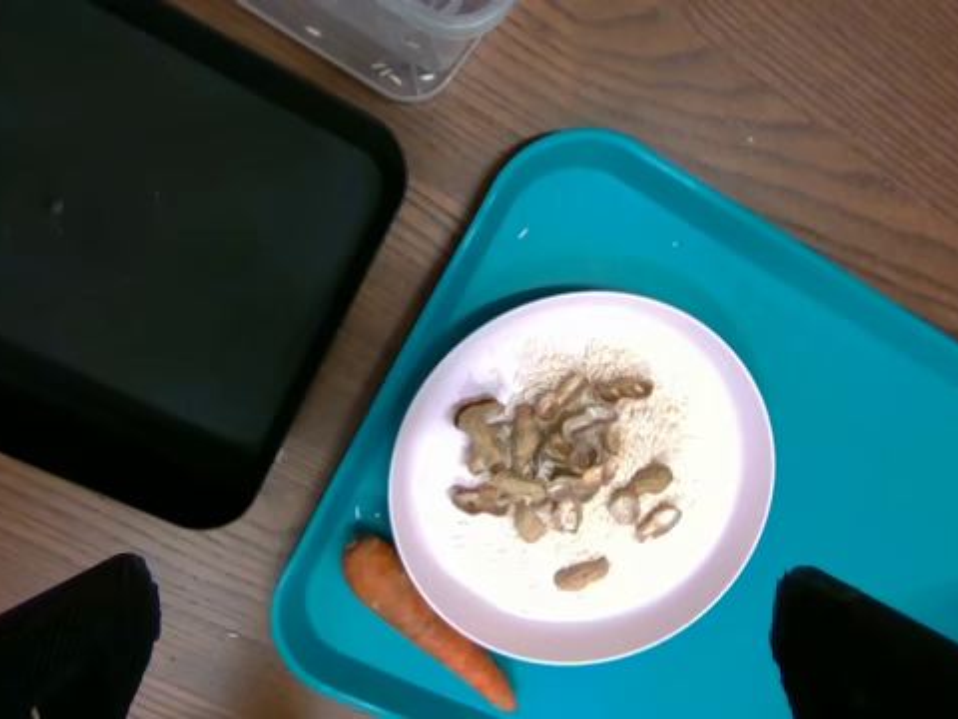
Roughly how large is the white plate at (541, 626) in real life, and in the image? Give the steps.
Real size: about 18.5 cm
Edge pixels: (406, 566), (758, 390)
Size in the image = sqrt((758 - 406)^2 + (566 - 390)^2) = 394 px
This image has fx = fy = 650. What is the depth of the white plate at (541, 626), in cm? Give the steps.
Depth = focal length * real size / size in the image = 650 * 18.5 / 394 = 30.5 cm
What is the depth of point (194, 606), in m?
0.321
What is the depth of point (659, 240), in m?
0.307
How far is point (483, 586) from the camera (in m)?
0.324
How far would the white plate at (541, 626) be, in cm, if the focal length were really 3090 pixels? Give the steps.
Depth = focal length * real size / size in the image = 3090 * 18.5 / 394 = 145.1 cm
